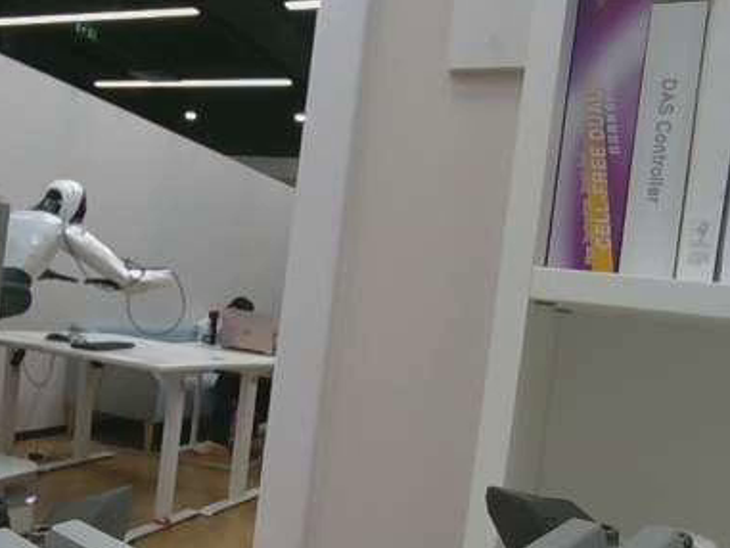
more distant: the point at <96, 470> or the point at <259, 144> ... the point at <259, 144>
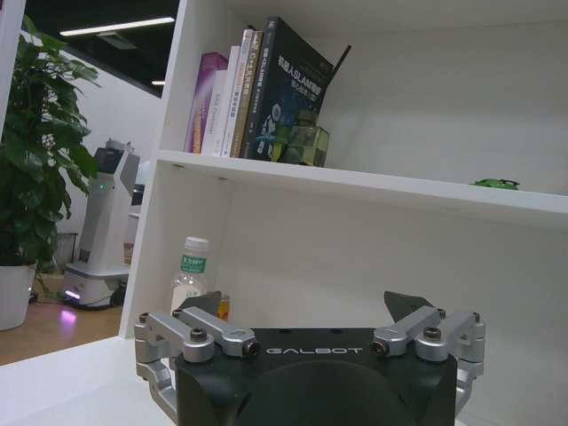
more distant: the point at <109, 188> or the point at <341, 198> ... the point at <109, 188>
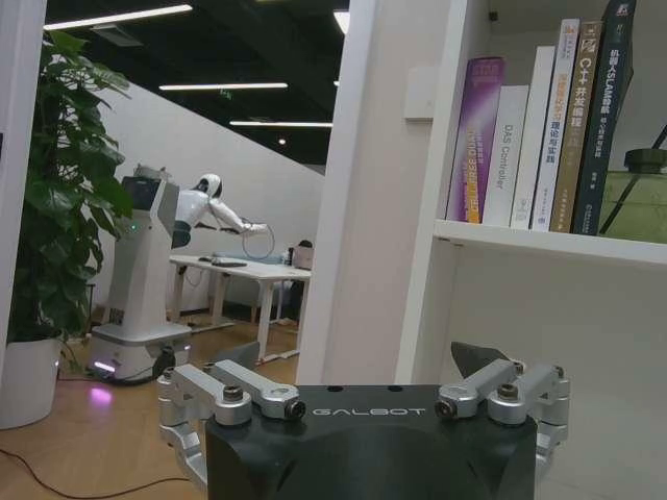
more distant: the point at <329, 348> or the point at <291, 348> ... the point at <291, 348>
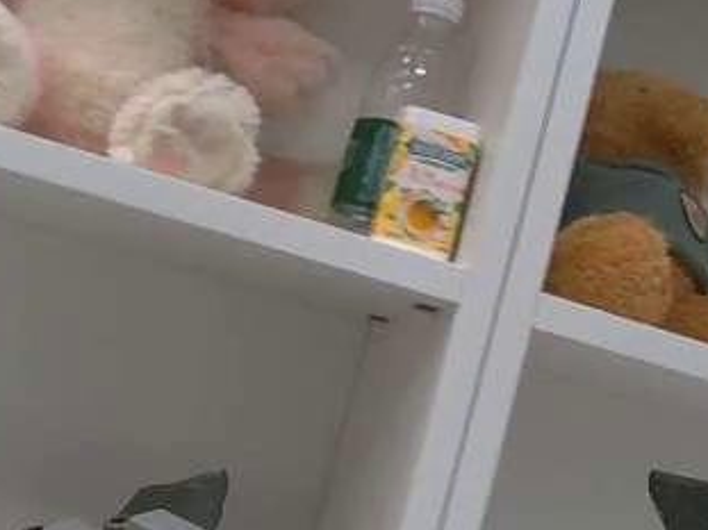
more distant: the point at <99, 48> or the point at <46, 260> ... the point at <46, 260>
